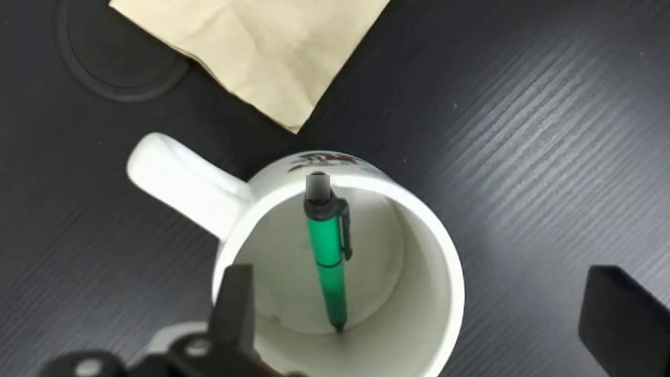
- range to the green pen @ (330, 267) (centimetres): 23.2
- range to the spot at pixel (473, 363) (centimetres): 32.9
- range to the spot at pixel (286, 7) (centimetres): 29.6
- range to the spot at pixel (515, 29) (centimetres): 31.5
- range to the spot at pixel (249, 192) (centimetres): 24.1
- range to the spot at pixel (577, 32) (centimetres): 31.8
